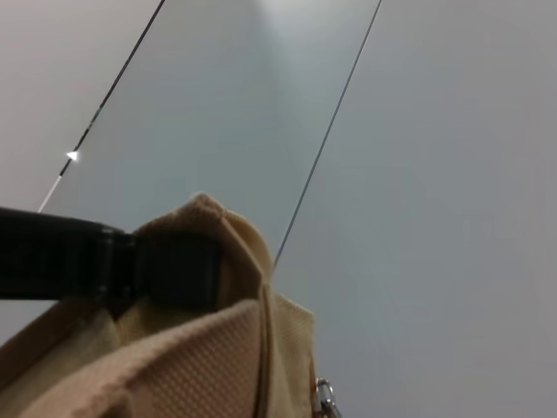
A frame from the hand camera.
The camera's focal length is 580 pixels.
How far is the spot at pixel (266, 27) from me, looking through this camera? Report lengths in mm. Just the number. 819
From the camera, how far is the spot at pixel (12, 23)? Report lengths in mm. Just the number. 782
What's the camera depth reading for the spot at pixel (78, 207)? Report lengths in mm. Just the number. 809
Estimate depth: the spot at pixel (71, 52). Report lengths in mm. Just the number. 857
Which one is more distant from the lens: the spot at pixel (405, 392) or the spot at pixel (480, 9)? spot at pixel (480, 9)
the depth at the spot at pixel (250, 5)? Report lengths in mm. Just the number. 864
